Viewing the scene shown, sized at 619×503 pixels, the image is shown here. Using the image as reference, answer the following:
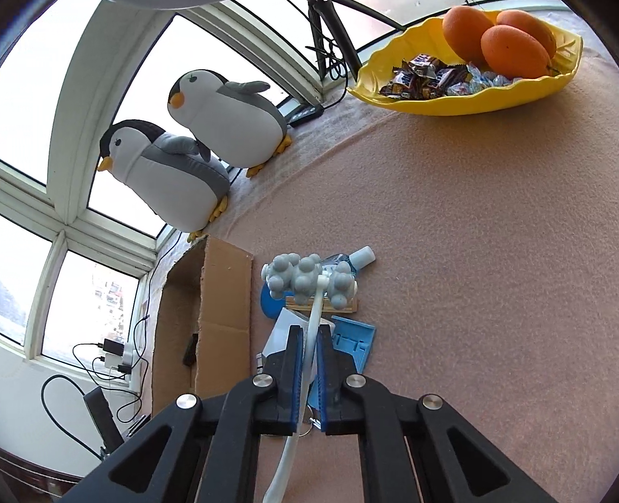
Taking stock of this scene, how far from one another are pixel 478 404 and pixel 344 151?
27.1 centimetres

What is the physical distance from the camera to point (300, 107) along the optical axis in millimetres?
390

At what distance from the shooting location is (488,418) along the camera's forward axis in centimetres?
8.9

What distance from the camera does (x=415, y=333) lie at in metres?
0.145

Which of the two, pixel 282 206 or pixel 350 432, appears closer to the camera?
pixel 350 432

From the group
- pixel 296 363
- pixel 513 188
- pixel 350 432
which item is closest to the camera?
pixel 350 432

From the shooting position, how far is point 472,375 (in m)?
0.109

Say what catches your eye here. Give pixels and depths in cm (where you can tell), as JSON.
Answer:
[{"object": "white block", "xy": [286, 329]}, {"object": "tabletop", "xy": [468, 270], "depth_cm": 13.7}, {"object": "blue round lid", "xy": [270, 305]}]

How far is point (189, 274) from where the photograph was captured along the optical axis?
33.6 cm

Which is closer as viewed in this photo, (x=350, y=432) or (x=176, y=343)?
(x=350, y=432)

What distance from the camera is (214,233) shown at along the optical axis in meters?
0.427

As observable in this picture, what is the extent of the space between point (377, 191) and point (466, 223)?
88 millimetres

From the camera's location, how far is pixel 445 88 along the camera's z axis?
0.576 ft

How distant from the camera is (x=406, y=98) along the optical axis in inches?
7.70

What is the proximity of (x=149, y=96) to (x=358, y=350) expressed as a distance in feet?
1.759

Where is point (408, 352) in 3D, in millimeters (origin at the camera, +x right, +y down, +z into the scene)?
(65, 65, 143)

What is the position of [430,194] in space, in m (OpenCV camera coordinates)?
(0.095, -0.047, 0.176)

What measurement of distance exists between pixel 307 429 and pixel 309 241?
0.569 feet
